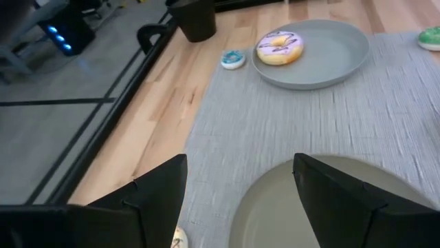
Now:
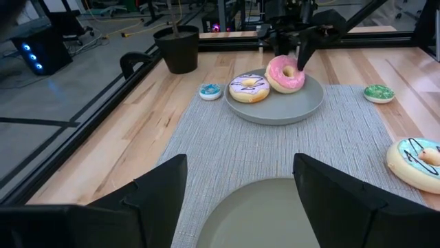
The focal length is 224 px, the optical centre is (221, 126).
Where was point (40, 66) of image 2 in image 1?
[68, 47]
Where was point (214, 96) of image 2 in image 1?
[238, 63]
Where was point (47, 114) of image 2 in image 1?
[84, 93]
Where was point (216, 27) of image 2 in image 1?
out of view
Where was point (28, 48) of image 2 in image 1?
[54, 30]
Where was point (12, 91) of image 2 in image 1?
[50, 75]
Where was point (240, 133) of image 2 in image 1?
[269, 104]
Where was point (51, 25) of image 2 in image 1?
[69, 2]
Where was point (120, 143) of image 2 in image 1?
[148, 125]
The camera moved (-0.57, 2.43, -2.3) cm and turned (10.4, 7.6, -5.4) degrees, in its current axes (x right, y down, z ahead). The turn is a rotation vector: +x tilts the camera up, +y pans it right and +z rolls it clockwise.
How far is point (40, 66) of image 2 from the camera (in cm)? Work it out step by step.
In image 1: (68, 47)
Lens distortion: small
With the camera's turn undone = (68, 47) rotated by (-10.4, -7.6, 5.4) degrees = (37, 69)
Shift in x = 37 - 40 = -3 px, too small to triangulate
Depth ≈ 284.9 cm
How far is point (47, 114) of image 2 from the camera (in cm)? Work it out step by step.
In image 1: (84, 93)
Lens distortion: small
With the camera's turn undone = (84, 93) rotated by (-10.4, -7.6, 5.4) degrees = (44, 118)
Shift in y = 118 - 114 = 4 px, too small to triangulate
Depth ≈ 214.8 cm
